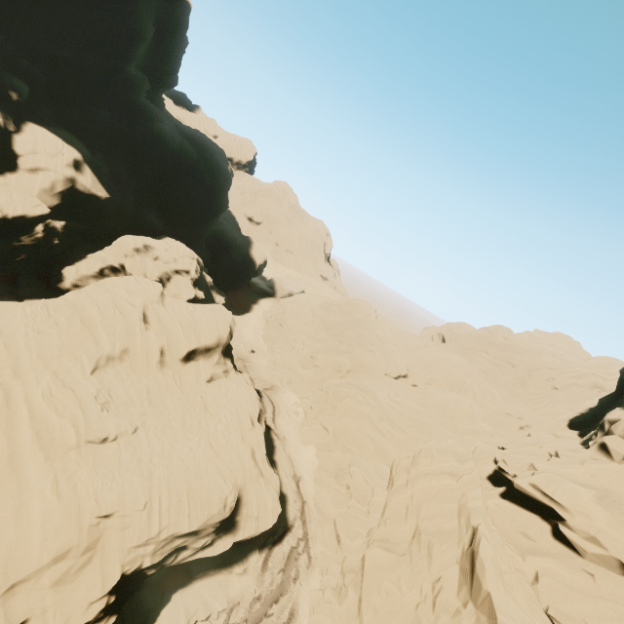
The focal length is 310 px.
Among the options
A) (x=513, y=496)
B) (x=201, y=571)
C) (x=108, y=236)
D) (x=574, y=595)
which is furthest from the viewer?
(x=108, y=236)

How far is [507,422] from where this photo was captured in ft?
131

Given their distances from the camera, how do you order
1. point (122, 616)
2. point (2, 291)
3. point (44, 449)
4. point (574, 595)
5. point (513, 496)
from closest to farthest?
point (574, 595) → point (513, 496) → point (44, 449) → point (122, 616) → point (2, 291)

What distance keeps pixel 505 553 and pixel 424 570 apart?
10.9 ft

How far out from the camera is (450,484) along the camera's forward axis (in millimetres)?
15359

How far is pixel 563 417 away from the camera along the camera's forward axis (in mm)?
20609

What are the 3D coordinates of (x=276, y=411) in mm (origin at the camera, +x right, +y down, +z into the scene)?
(-4826, 13553, 42312)

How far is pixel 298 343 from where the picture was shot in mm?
53219

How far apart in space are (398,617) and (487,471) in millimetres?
7926

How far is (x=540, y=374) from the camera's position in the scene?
43062mm

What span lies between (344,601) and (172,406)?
16.2 meters

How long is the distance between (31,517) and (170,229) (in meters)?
47.8

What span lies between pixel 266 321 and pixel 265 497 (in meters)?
44.4

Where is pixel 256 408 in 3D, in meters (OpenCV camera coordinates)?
(-5.34, 9.31, 30.25)

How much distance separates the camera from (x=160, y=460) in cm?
1891

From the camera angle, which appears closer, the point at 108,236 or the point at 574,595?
the point at 574,595

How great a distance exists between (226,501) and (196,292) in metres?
33.4

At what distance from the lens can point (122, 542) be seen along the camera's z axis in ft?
53.3

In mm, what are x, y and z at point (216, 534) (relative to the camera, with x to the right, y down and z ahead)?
(-6194, 14516, 20328)

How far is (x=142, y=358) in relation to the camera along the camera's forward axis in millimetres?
23891

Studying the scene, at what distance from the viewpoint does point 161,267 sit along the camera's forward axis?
42.0 metres

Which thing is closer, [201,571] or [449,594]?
[449,594]

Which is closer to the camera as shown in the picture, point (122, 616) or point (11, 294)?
point (122, 616)
